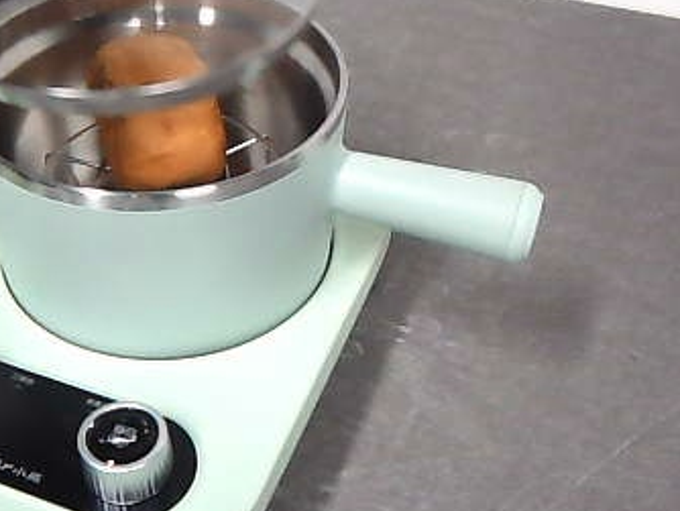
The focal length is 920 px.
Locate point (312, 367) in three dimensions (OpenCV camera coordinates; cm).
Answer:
(-1.1, 4.6, 37.5)

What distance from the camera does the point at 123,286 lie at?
0.345 metres

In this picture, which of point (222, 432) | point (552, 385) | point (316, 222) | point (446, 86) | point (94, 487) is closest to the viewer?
point (94, 487)

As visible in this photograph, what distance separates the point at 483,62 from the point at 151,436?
1.405 ft

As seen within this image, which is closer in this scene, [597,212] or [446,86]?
[597,212]

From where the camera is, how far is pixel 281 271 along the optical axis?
373 millimetres

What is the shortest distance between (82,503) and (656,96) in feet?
1.579

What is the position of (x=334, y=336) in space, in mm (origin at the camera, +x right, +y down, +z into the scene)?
(-2, 35, 389)

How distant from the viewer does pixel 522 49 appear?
0.678 metres

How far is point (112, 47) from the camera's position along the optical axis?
0.403 metres

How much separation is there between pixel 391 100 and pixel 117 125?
28.5 cm

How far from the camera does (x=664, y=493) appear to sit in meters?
0.407

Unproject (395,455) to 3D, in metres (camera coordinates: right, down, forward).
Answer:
(0.026, 0.090, 0.413)

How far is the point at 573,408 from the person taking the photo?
0.440 meters

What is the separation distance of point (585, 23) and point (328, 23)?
0.187 m

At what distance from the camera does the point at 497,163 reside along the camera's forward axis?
0.578 m

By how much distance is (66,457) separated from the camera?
329mm

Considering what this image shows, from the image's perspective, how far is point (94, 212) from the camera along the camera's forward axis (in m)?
0.321

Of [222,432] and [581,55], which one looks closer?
[222,432]

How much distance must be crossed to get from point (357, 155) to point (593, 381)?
17.1 cm

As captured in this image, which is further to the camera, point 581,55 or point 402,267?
point 581,55

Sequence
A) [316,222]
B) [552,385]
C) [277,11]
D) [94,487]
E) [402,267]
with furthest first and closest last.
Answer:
[402,267] → [552,385] → [277,11] → [316,222] → [94,487]

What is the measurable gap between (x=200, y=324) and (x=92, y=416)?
6.1 centimetres
